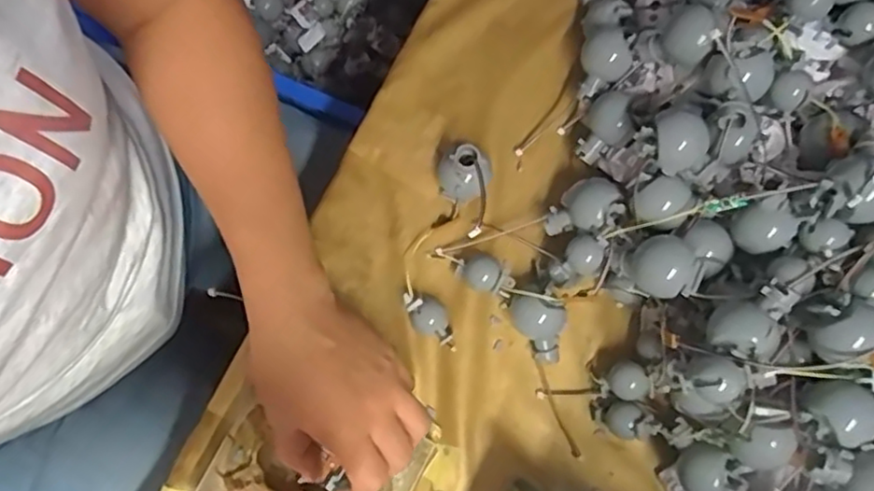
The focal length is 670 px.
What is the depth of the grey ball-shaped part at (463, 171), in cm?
44.3
